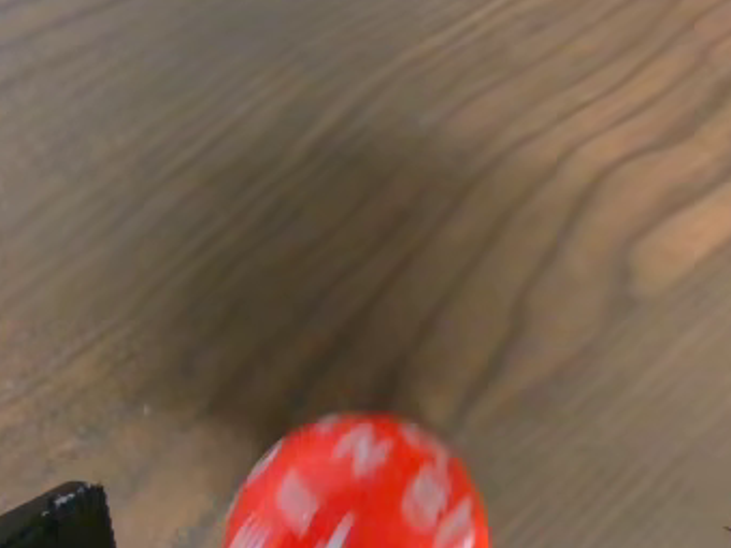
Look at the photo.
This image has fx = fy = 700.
depth from camera for the spot at pixel 596,179
Tell me briefly.
=> 23.8 cm, roughly.
closer one? the spot at pixel 654,544 / the spot at pixel 566,5
Tell me briefly.
=> Going with the spot at pixel 654,544.
What's the range from the camera to the spot at pixel 588,84? Tell me briefly.
=> Estimated at 25.2 cm.
